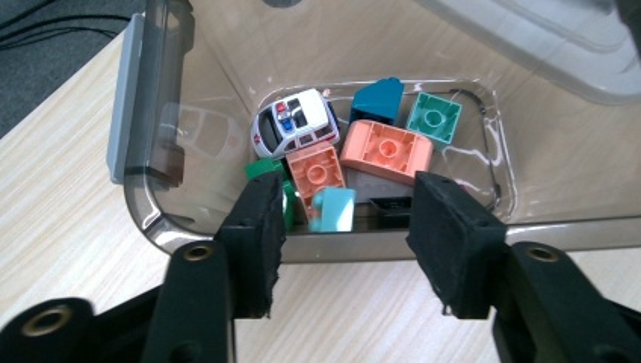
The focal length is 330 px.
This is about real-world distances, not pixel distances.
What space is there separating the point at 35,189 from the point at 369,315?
0.28 meters

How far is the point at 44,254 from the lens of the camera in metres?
0.25

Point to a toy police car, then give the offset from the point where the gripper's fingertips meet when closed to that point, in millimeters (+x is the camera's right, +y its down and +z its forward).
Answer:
(297, 121), offset (-25, -48, 109)

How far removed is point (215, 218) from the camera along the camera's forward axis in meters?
0.15

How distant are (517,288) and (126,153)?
13.5 cm

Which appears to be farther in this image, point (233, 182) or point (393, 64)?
point (393, 64)

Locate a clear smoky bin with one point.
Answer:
[151,142]

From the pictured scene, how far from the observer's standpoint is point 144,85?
0.14 meters

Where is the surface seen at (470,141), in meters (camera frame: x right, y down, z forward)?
(0.118, -0.032, 0.257)

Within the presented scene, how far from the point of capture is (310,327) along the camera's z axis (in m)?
0.23

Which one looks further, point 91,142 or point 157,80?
point 91,142

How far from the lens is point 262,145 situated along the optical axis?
0.24 meters

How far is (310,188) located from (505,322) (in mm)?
168

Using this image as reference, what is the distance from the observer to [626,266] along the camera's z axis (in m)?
0.23

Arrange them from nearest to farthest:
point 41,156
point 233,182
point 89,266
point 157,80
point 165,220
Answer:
1. point 165,220
2. point 157,80
3. point 233,182
4. point 89,266
5. point 41,156

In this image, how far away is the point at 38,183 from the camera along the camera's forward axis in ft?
0.87

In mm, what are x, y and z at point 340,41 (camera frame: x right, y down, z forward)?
(18, -123, 287)

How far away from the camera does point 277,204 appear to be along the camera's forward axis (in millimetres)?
93

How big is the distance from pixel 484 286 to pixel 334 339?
0.17m

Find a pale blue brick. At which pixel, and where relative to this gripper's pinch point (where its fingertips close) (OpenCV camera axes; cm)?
[333, 209], offset (-0.1, 1.0, 9.6)
